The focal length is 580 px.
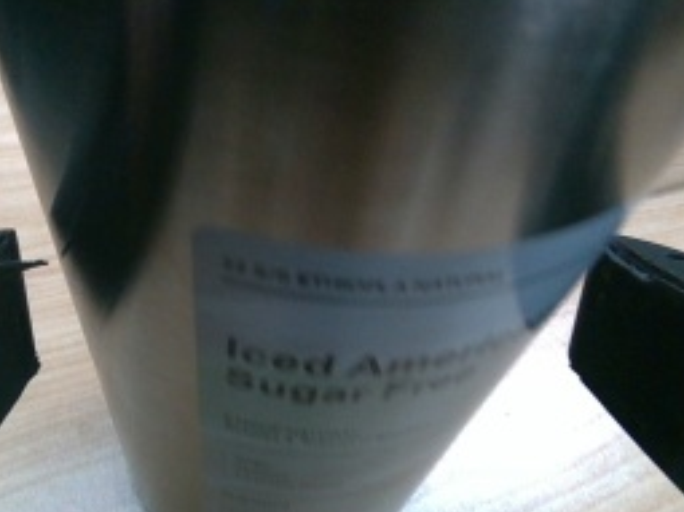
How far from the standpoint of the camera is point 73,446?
0.549 ft

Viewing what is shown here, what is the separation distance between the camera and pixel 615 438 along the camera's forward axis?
20.1cm

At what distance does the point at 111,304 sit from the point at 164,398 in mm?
19

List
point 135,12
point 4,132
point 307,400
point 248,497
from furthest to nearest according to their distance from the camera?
point 4,132 > point 248,497 > point 307,400 > point 135,12

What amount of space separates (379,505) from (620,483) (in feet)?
0.365

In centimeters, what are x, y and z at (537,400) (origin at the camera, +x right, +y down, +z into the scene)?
(6.5, 4.9, 20.5)

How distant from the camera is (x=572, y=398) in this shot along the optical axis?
208 millimetres

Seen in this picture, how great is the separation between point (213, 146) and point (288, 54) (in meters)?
0.010

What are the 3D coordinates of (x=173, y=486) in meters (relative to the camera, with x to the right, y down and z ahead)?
(-0.034, 0.046, 0.111)

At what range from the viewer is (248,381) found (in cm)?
7.0

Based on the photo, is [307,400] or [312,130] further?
[307,400]

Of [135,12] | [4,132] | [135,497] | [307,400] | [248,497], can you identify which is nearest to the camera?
[135,12]

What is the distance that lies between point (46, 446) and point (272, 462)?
0.376 ft

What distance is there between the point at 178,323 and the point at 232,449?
0.031 meters

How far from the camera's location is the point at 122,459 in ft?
0.551

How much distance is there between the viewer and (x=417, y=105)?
40mm

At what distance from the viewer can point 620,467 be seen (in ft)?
0.639

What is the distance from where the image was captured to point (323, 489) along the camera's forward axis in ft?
0.316

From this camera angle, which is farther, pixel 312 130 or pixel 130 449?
pixel 130 449

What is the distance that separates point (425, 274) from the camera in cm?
5.5

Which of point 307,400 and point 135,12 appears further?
point 307,400

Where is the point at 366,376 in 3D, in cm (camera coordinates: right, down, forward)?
(0.3, 1.4, 6.8)
